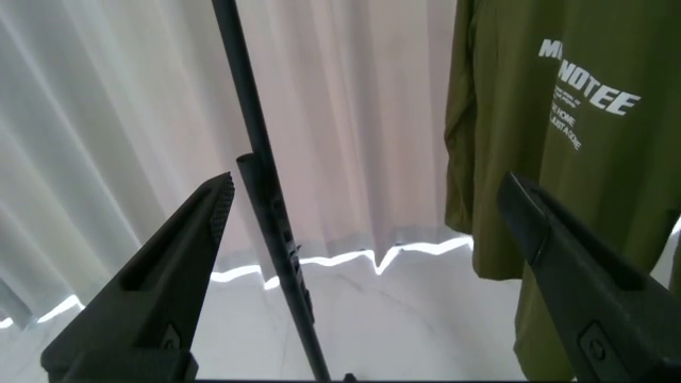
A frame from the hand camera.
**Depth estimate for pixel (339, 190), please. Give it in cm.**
About 117 centimeters

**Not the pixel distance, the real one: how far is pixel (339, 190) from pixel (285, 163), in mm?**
About 201 millimeters

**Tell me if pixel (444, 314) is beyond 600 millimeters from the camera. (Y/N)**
Y

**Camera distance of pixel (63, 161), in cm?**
About 105 centimeters

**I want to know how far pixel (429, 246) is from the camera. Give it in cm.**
About 127 centimeters

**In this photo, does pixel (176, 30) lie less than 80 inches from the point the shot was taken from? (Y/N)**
Y

